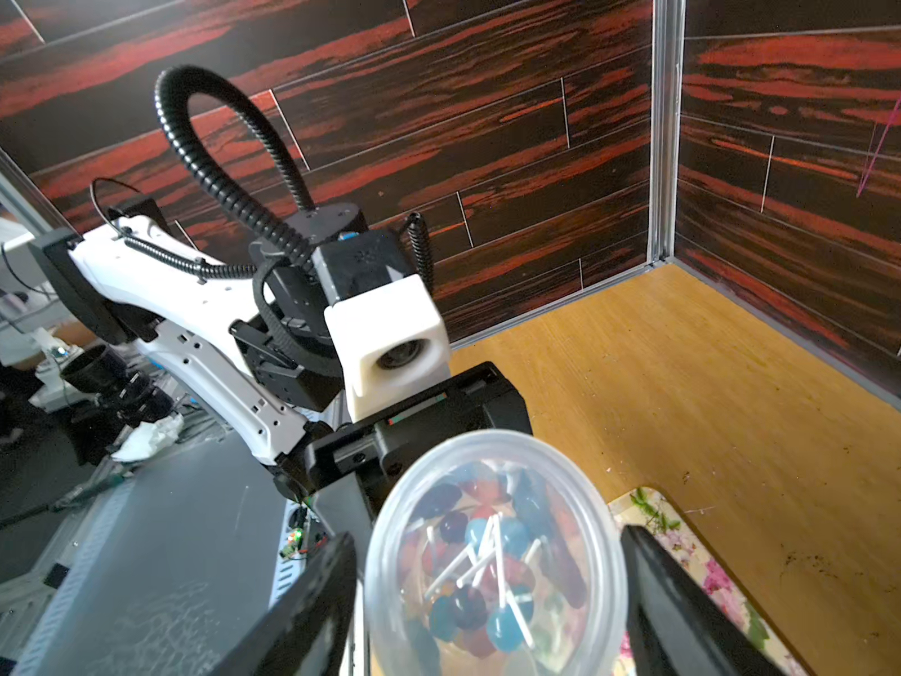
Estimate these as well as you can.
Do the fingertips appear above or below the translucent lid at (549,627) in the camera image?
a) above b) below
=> a
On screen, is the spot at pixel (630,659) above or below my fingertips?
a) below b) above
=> a
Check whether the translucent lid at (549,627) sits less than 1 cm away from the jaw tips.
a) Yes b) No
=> b
